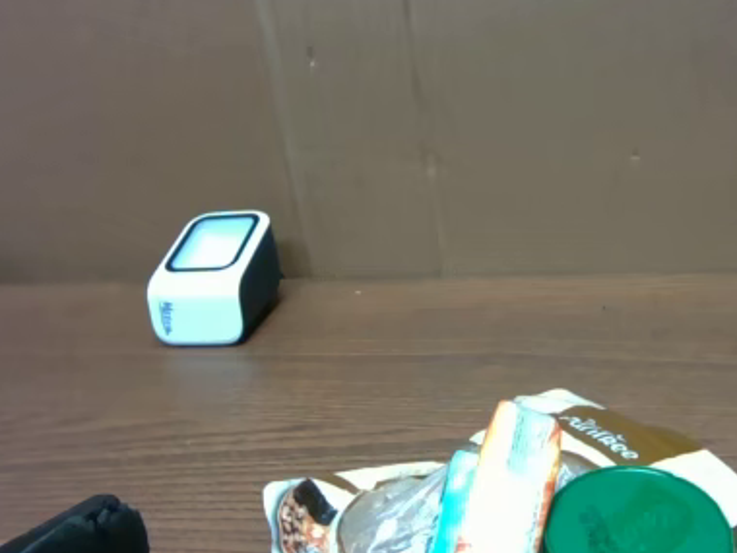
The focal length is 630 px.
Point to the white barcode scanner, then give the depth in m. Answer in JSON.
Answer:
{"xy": [212, 278], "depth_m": 0.575}

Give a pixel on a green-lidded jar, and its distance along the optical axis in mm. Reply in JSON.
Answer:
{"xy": [637, 548], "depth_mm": 197}

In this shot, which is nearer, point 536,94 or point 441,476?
point 441,476

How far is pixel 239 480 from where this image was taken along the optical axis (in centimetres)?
40.6

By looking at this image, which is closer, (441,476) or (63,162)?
(441,476)

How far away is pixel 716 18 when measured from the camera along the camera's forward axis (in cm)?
47.2

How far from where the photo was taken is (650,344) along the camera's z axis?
46.1 centimetres

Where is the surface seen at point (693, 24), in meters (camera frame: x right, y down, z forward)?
(0.262, -0.205, 0.480)

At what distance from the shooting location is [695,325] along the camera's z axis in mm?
473

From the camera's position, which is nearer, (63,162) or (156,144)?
(156,144)

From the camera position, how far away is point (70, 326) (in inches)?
27.03

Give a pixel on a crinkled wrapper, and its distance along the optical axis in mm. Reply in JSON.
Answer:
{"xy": [352, 534], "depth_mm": 301}

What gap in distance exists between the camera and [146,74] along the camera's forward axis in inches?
26.96

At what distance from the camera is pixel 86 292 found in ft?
2.56

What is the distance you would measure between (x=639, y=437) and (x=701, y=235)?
0.985 feet

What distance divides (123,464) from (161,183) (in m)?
0.37

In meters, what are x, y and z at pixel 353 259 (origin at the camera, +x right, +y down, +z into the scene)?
(-0.013, -0.018, 0.687)

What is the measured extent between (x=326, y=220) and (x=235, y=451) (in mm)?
304

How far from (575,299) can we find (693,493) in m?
0.35

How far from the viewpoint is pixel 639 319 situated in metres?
0.50
